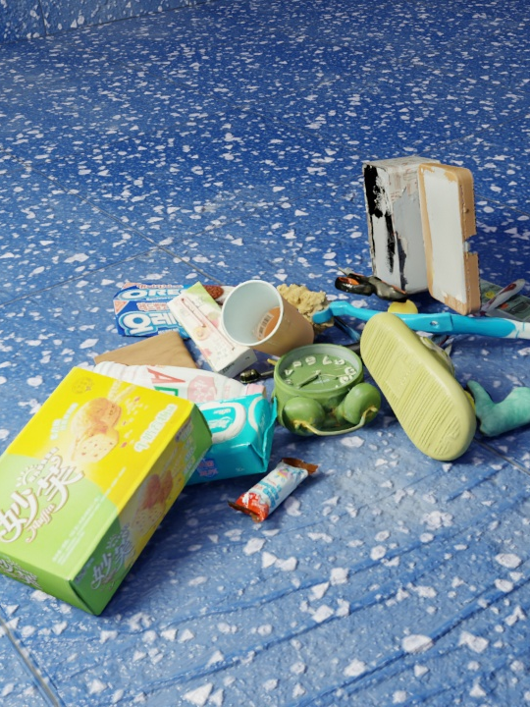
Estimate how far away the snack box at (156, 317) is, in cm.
119.6
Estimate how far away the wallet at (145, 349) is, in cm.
112.6
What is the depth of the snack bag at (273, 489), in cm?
91.5
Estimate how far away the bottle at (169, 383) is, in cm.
102.8
